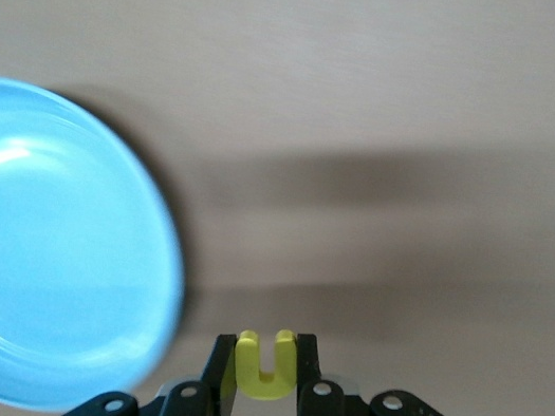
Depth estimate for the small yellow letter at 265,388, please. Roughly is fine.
Estimated at 15cm.

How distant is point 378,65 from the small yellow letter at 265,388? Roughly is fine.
Around 16cm, point to point.

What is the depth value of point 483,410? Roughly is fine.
Estimated at 24cm.

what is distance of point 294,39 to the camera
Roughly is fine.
21cm.

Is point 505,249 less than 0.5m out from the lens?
Yes.

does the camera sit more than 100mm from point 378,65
Yes.

